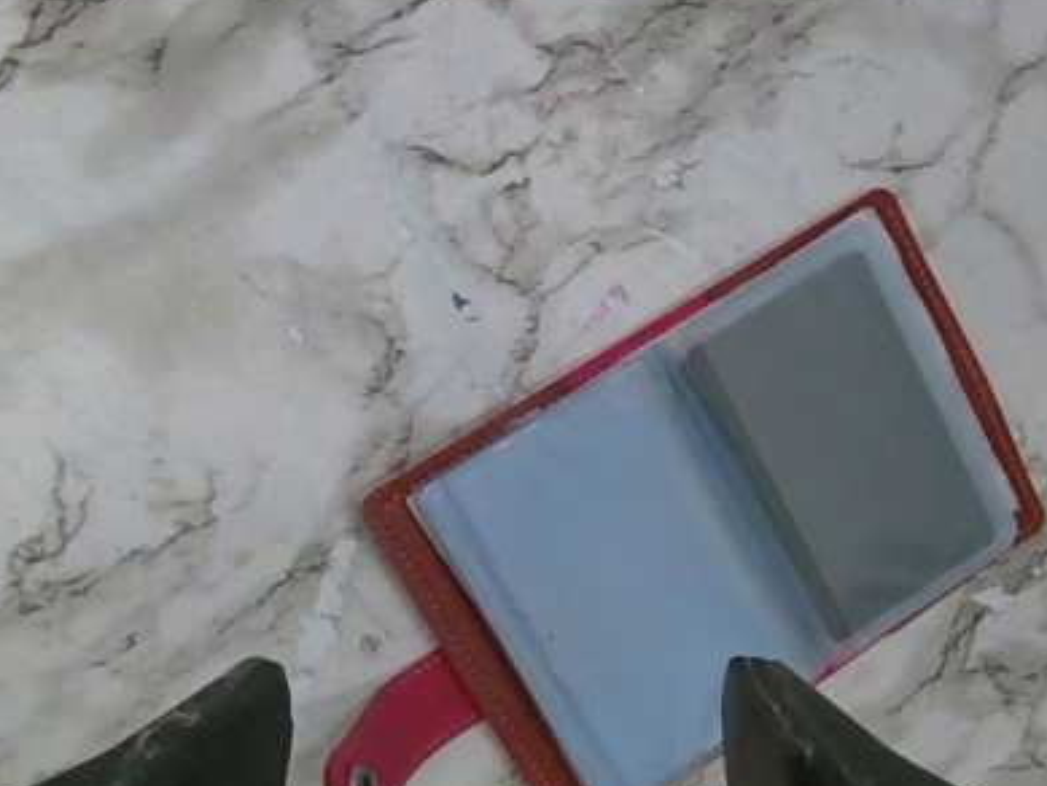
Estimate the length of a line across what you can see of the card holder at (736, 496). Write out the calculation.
Physical size: about 19.4 cm
Edges: (329, 759), (974, 365)
Size in the image = sqrt((974 - 329)^2 + (759 - 365)^2) = 756 px
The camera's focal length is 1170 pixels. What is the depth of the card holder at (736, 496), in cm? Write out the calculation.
Distance = focal length * physical size / size in the image = 1170 * 19.4 / 756 = 30.0 cm
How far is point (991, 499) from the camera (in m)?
0.31
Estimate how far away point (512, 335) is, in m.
0.28
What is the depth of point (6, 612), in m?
0.26
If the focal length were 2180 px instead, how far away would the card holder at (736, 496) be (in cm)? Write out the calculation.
Distance = focal length * physical size / size in the image = 2180 * 19.4 / 756 = 55.9 cm
